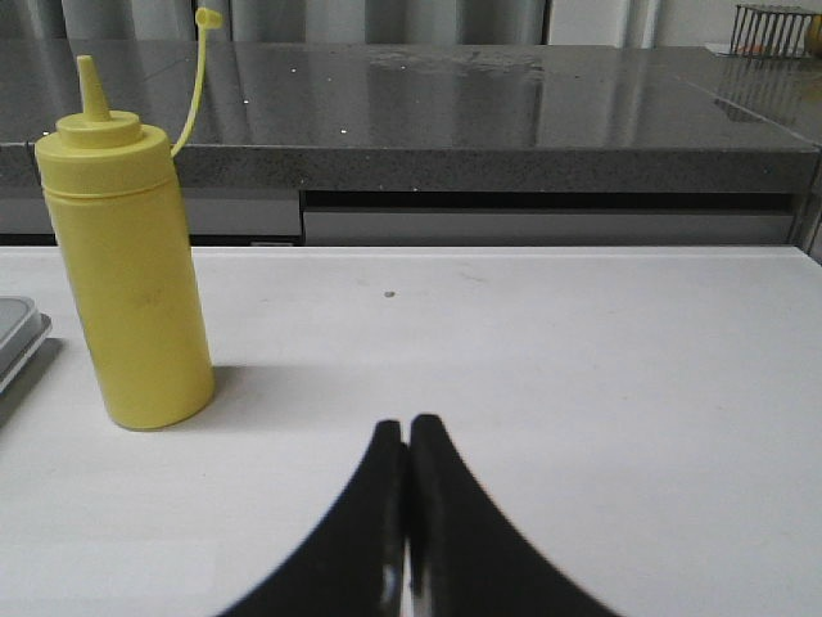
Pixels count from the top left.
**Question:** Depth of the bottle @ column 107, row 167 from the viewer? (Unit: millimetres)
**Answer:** 278 mm

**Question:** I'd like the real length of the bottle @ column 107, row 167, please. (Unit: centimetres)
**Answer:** 19.4 cm

